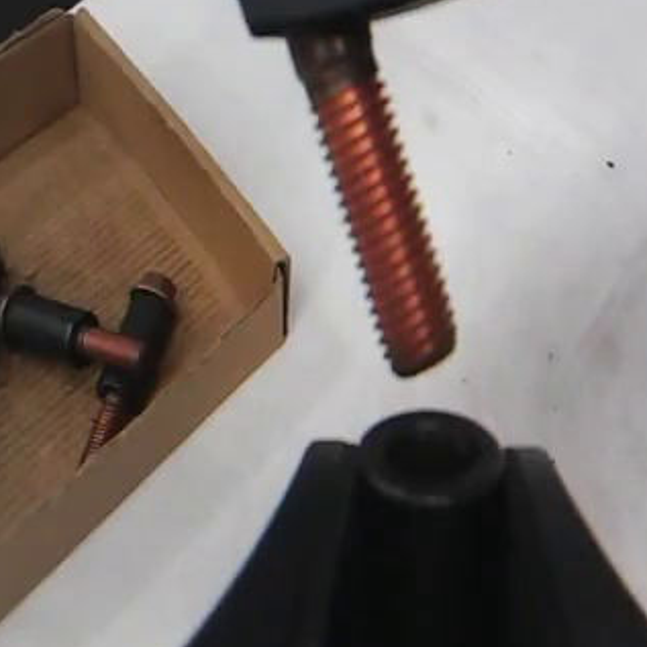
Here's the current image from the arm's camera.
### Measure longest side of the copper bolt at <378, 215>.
about 3.7 centimetres

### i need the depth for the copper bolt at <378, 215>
about 10.4 centimetres

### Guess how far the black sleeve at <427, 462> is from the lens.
about 10.4 centimetres

